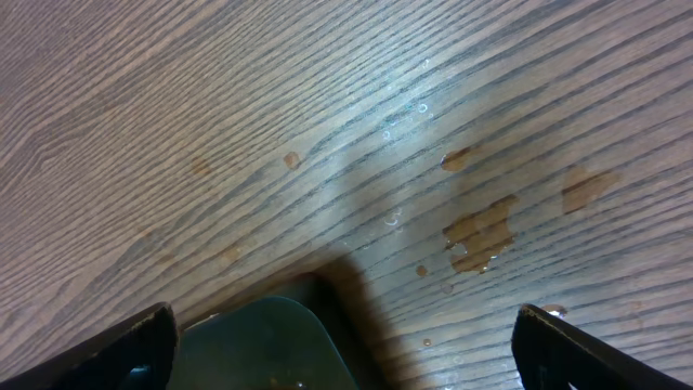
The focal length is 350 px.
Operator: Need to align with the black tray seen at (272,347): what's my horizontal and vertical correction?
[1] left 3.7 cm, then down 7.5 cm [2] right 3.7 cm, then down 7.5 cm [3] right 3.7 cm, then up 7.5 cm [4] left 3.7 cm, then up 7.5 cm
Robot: [1] left 3.7 cm, then down 7.5 cm
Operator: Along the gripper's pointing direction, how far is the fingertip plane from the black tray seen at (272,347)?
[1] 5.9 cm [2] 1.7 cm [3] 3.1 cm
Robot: [1] 5.9 cm
